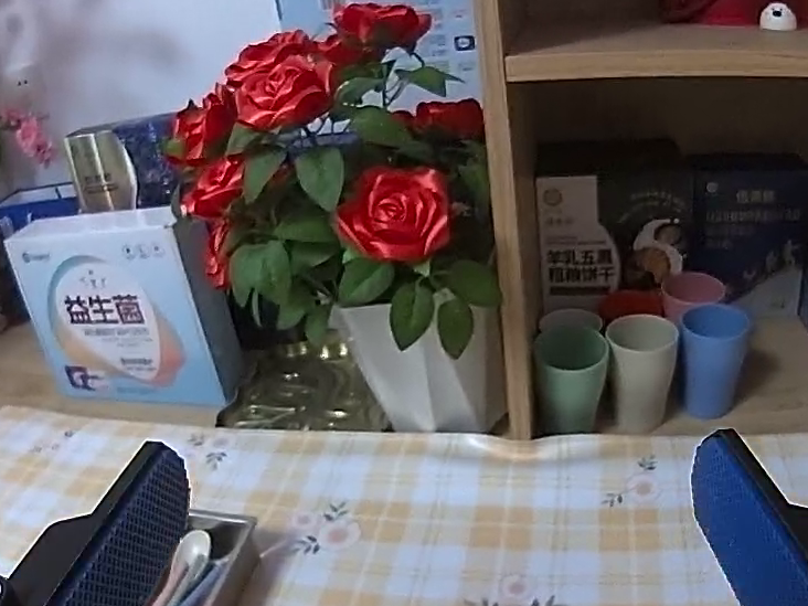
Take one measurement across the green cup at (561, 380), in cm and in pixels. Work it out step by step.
Physical size ≈ 6.4 cm
Opposite edges: (537, 380), (605, 380)
Apparent size = 605 - 537 = 68 px
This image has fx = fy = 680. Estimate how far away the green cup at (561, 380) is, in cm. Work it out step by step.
Depth = focal length · physical size / apparent size = 680 · 6.4 / 68 = 64.0 cm
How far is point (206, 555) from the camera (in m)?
0.504
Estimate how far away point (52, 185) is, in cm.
103.0
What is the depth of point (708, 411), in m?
0.652
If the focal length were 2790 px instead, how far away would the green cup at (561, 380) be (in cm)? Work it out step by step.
Depth = focal length · physical size / apparent size = 2790 · 6.4 / 68 = 262.6 cm
